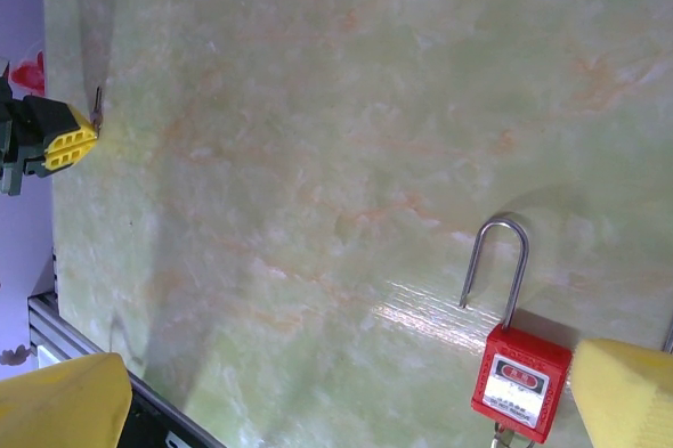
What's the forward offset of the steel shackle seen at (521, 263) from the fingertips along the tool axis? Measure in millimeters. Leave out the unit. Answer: 125
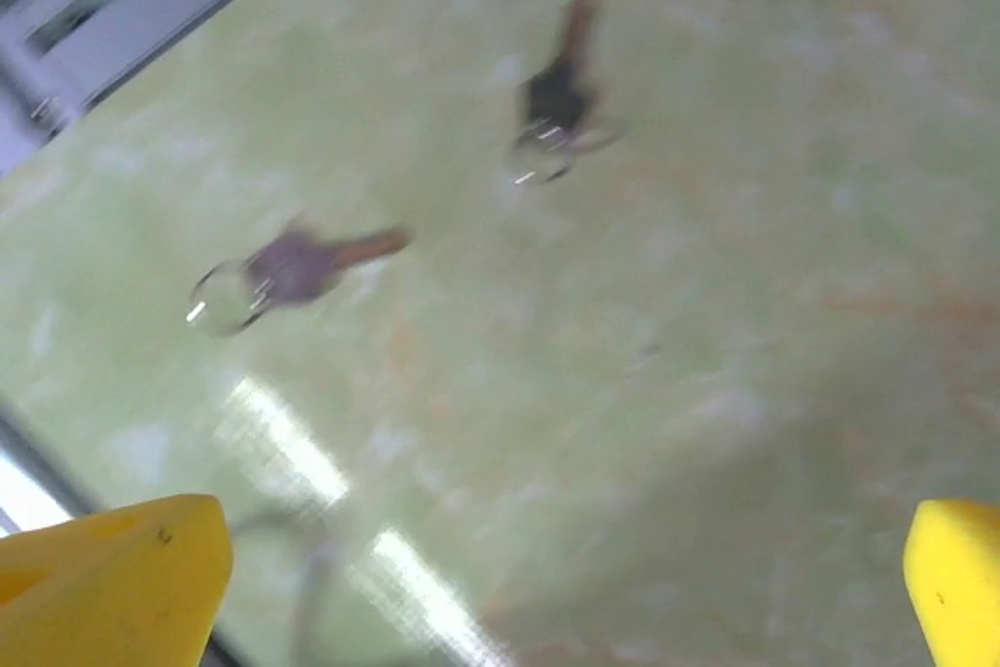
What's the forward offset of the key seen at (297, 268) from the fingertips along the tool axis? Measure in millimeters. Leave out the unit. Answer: 137
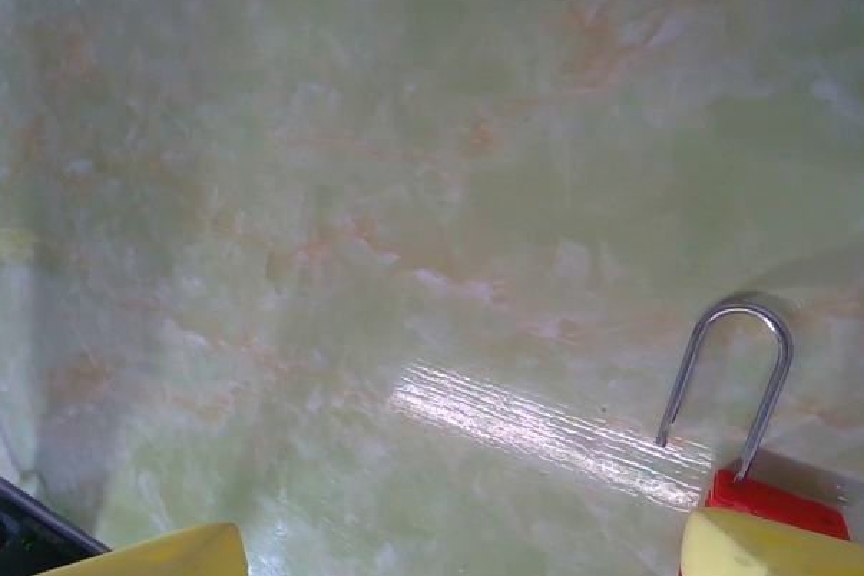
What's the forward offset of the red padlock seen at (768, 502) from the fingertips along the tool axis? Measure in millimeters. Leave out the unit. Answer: 68
